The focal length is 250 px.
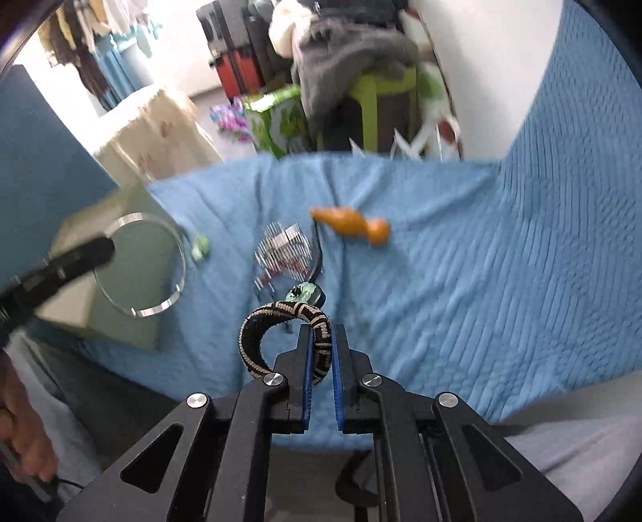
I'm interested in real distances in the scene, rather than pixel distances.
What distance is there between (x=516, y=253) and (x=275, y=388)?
319 mm

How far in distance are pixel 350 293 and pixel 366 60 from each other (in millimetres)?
505

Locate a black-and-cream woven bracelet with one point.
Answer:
(277, 317)

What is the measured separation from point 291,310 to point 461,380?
184mm

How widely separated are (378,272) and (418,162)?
0.196 meters

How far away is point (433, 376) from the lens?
195 millimetres

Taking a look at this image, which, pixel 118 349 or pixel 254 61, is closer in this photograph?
pixel 118 349

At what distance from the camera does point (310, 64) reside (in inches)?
18.84

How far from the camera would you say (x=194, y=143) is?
675 millimetres

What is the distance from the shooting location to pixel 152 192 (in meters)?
0.391

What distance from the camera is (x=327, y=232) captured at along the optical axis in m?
0.275

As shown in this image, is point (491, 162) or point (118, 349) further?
point (491, 162)

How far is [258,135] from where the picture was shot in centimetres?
69.8

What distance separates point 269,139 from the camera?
68.3 cm

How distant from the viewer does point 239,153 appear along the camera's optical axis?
3.501 feet

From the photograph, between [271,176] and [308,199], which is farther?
[271,176]

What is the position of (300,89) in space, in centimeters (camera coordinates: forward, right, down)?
(63.6, -5.8, -56.8)

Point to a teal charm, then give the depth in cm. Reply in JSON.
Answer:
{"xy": [307, 291], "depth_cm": 14.4}

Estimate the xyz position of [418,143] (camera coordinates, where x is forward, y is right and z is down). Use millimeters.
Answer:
(494, 236, -294)
